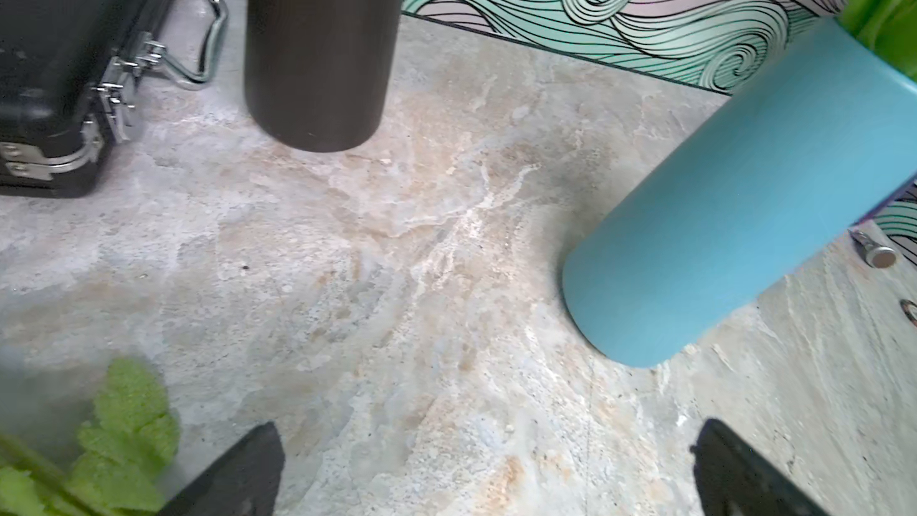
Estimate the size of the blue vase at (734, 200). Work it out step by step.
True size: about 21.2 cm
Edge pixels: (576, 323), (901, 73)
Apparent size = sqrt((901 - 576)^2 + (323 - 73)^2) = 410 px
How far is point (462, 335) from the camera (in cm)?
27.7
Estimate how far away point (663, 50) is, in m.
0.670
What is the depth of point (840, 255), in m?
0.532
